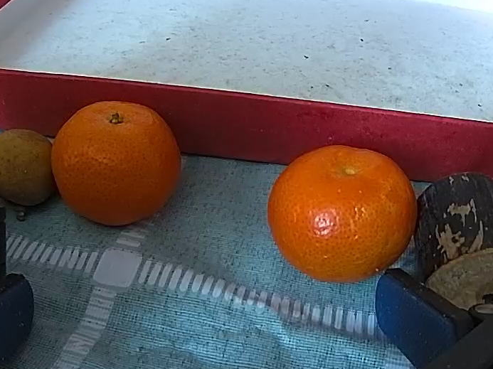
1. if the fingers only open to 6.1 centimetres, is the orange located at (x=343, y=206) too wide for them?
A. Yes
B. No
B. No
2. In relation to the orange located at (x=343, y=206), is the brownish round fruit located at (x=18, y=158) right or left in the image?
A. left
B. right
A. left
